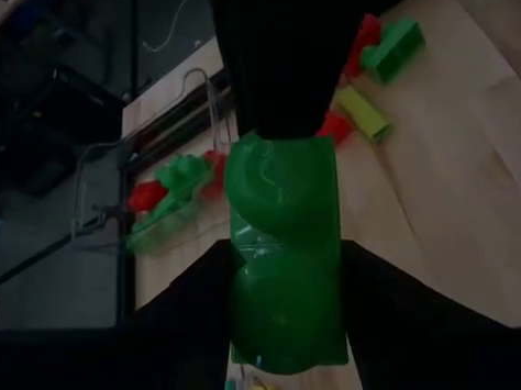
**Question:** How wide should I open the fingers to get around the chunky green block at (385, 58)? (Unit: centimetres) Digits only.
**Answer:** 4.1

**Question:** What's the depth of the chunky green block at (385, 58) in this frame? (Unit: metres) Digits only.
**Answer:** 0.375

